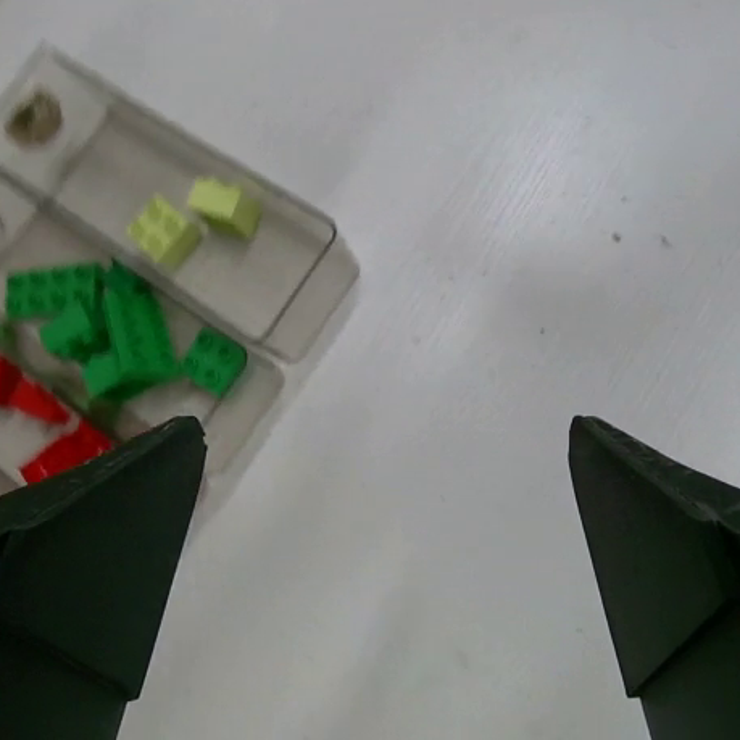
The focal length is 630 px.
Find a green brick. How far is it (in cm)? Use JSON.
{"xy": [37, 292], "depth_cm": 40.5}
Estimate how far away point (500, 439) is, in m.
0.356
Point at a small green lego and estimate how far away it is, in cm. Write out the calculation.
Position in the image: (228, 208)
Edges: (188, 195), (259, 219)
Span in pixels = √((259 − 188)² + (219 − 195)²) = 75 px
Actual span ≈ 4.4 cm
Distance from the camera = focal length × actual span / span in pixels = 630 × 4.4 / 75 = 37.0 cm
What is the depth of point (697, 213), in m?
0.363
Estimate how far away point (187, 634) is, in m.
0.362
